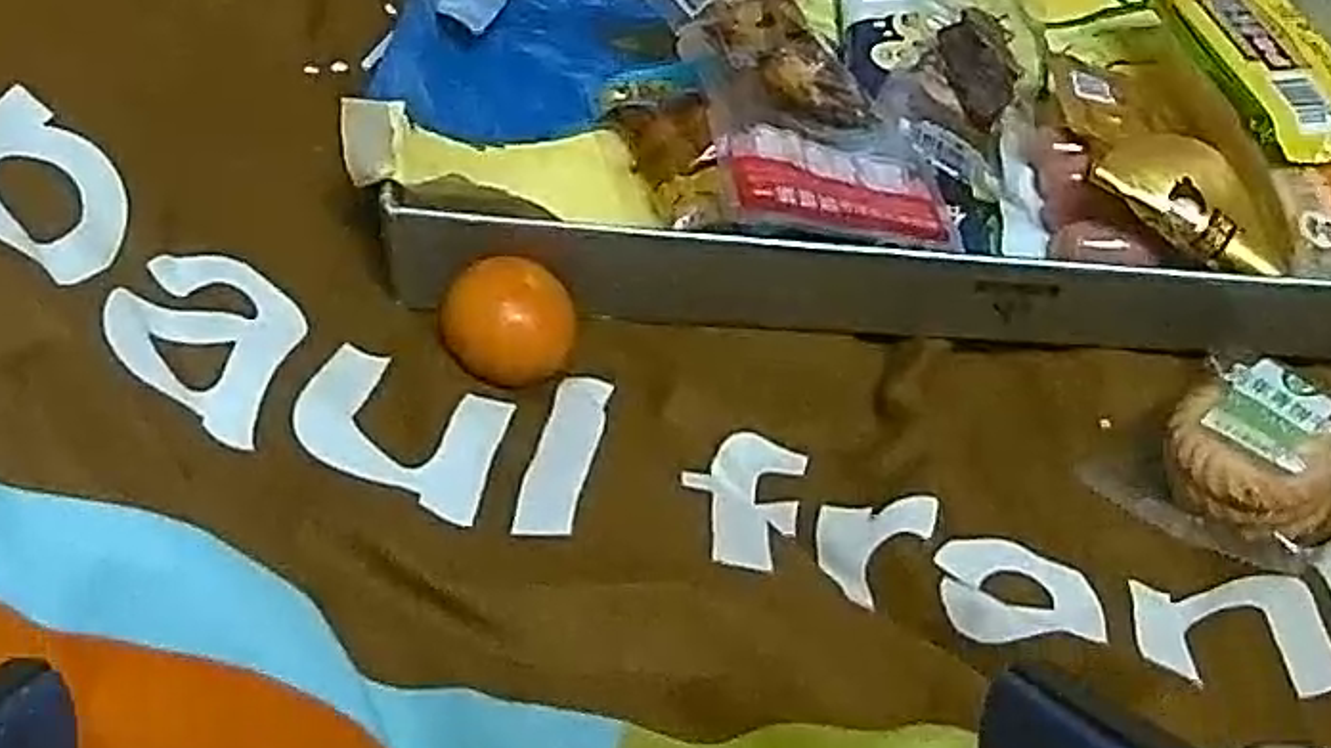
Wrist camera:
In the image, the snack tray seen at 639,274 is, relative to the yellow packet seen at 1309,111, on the left.
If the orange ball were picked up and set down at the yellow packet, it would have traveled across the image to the right.
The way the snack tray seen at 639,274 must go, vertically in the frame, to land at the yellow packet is up.
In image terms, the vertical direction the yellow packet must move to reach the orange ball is down.
